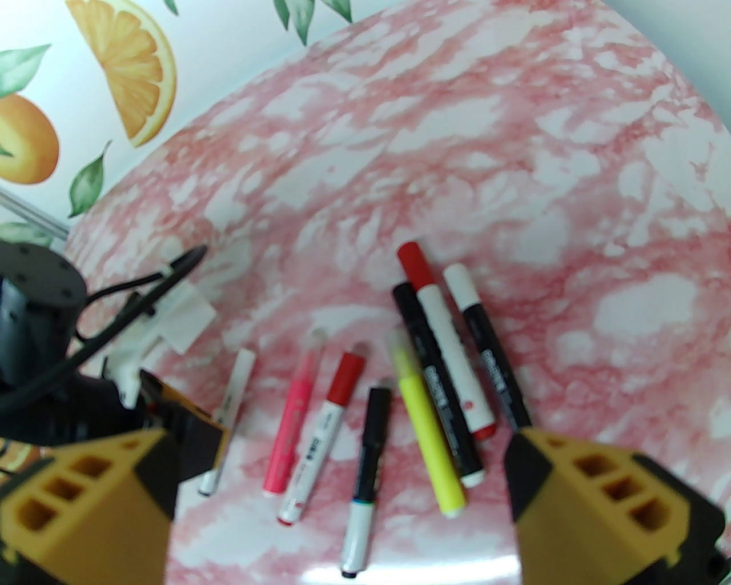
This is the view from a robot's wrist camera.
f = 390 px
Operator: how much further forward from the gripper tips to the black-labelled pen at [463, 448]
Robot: 7.4 centimeters along the approach axis.
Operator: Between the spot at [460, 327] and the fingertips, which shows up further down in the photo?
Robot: The fingertips are further down in the photo.
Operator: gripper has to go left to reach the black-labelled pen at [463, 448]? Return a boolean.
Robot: False
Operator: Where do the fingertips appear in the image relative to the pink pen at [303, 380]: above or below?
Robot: The fingertips appear below the pink pen at [303, 380] in the image.
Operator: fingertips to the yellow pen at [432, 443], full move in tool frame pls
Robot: The TCP reaches the yellow pen at [432, 443] after a tool-frame translation of 5.2 centimeters to the right, 10.3 centimeters down and 8.3 centimeters forward.
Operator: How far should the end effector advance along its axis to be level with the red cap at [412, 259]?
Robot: Something like 18.2 centimeters.
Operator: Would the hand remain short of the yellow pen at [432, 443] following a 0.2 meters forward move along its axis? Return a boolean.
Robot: False
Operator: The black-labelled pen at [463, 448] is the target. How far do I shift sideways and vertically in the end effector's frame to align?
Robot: The gripper should go 6.9 centimeters to the right and 9.7 centimeters down.
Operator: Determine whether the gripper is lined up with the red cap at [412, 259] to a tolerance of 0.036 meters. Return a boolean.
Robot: False
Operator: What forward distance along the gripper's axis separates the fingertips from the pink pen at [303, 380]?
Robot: About 15.2 centimeters along the axis.
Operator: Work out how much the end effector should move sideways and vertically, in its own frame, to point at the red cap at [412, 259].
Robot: To line the gripper up with the red cap at [412, 259] in its own frame, it should move 4.6 centimeters to the right and 2.6 centimeters down.
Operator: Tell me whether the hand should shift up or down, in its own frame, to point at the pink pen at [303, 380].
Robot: In gripper coordinates, the vertical direction toward the pink pen at [303, 380] is down.
